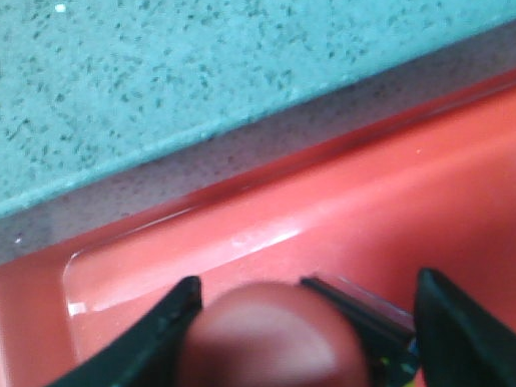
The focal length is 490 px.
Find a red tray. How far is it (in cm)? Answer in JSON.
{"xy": [491, 177], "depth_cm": 20.3}
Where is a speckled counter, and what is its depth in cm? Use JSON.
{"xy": [191, 47], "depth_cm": 13.2}
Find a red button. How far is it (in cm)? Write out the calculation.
Pixel: (276, 353)
Edges: (181, 354), (364, 354)
Apparent size = 364 - 181 = 183 px
Real size ≈ 3.5 cm
Distance from the camera = focal length · real size / apparent size = 490 · 3.5 / 183 = 9.4 cm
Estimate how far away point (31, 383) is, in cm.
19.4
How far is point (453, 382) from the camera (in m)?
0.088
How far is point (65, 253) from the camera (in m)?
0.211
